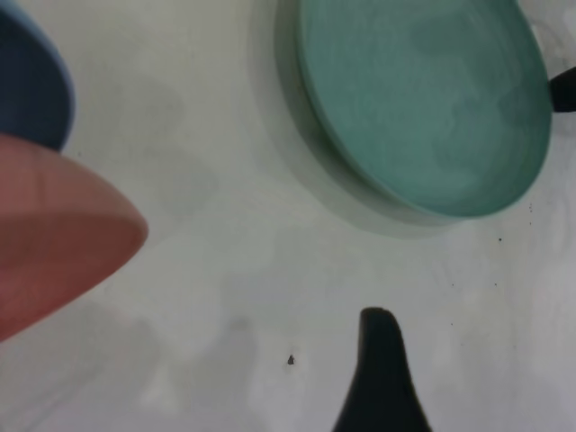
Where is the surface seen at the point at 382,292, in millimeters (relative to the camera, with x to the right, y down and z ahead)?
(51, 40, 321)

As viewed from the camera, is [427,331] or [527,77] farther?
[527,77]

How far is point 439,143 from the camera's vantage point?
36.4cm

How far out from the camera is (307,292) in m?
0.296

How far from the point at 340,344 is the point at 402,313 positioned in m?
0.048

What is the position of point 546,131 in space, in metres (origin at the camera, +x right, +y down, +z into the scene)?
(0.179, -0.065, 0.395)

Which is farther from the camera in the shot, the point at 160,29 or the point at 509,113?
the point at 509,113

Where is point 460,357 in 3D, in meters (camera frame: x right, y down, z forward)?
(0.101, 0.083, 0.339)

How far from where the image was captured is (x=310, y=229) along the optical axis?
30.6cm

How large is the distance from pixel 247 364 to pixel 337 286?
68 millimetres

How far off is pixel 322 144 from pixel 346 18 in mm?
86

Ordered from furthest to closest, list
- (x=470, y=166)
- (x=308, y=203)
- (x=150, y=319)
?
(x=470, y=166) > (x=308, y=203) > (x=150, y=319)

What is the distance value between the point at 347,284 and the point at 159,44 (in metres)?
0.163

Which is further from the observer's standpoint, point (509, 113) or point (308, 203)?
point (509, 113)

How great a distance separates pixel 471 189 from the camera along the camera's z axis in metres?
0.365

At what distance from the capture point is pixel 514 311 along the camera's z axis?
1.216ft

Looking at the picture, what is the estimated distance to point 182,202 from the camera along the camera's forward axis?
273mm

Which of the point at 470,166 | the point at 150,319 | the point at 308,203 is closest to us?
the point at 150,319

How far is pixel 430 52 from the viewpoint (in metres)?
0.377

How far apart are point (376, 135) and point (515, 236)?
13.1 cm

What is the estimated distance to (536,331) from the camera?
0.377m

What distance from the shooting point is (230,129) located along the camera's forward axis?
295 millimetres
